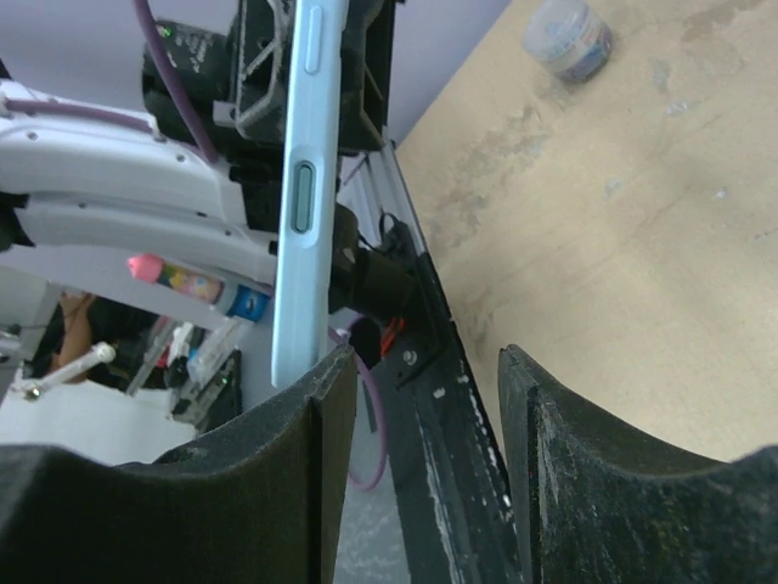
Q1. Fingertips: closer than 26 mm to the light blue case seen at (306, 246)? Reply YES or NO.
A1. NO

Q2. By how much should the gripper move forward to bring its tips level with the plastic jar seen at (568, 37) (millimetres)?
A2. About 350 mm

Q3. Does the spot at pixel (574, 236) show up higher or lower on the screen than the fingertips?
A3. Higher

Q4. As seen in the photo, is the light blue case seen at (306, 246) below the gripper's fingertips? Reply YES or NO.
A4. NO

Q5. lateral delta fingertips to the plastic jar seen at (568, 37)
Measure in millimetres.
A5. Right 111 mm

